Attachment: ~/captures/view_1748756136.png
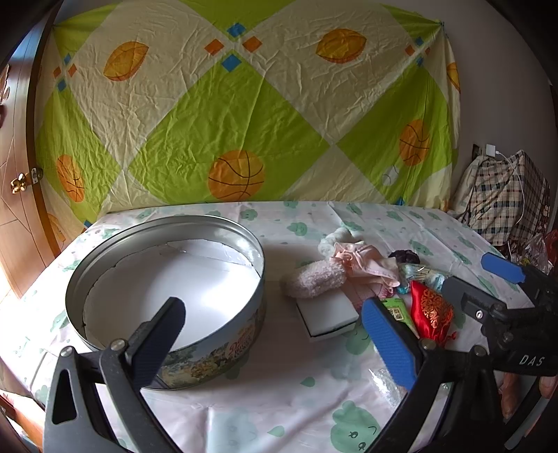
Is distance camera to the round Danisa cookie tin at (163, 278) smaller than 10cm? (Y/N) N.
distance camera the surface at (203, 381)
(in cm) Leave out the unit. 16.1
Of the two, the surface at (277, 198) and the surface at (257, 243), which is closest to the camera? surface at (257, 243)
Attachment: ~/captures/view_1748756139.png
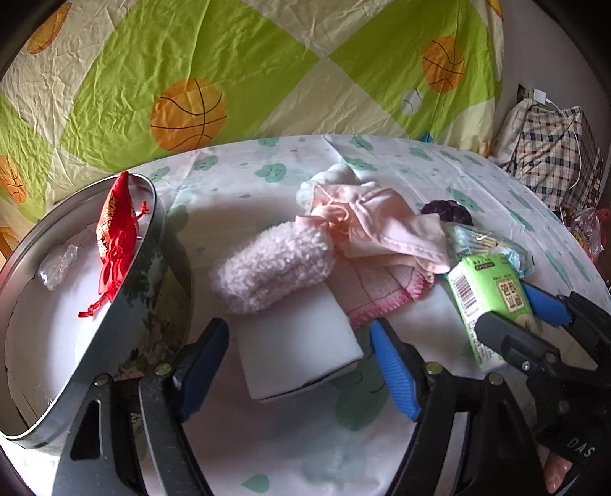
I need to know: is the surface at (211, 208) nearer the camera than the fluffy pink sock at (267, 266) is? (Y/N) N.
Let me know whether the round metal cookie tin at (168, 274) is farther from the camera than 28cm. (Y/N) N.
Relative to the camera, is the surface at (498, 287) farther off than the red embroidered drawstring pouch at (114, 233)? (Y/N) N.
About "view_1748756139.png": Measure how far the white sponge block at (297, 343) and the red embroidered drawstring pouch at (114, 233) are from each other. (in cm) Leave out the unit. 16.2
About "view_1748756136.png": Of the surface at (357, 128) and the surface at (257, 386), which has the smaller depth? surface at (257, 386)
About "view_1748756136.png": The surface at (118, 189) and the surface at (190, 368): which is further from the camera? surface at (118, 189)
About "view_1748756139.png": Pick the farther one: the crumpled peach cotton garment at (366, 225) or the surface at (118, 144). surface at (118, 144)
